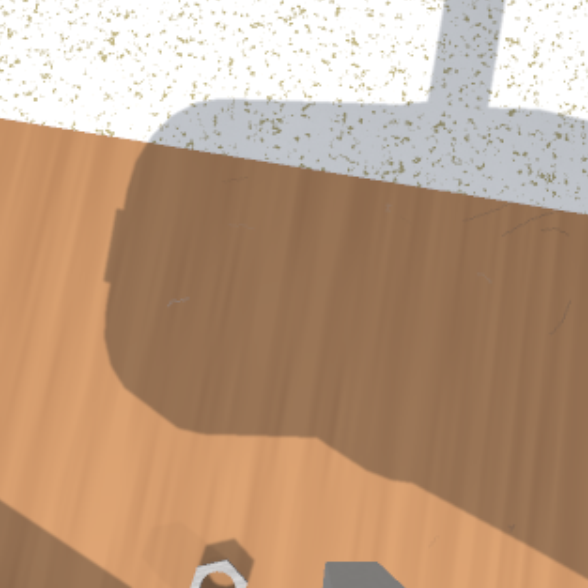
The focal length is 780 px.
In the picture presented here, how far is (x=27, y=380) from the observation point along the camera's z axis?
7.87 inches

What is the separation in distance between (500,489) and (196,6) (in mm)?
161

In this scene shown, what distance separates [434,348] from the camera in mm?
208

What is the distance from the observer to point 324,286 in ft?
0.695

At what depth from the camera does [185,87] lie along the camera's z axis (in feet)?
0.746

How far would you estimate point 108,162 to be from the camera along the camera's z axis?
219mm

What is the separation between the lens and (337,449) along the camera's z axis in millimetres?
199

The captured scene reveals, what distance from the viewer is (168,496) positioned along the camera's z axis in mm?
193

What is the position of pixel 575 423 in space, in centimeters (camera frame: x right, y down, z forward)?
(7.4, 3.4, 20.5)

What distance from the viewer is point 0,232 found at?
0.694 feet

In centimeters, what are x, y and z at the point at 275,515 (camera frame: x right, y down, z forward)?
(-0.5, 5.6, 19.3)

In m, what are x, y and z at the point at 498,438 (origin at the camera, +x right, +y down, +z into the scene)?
(0.053, 0.038, 0.202)

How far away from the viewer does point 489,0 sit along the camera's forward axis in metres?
0.241
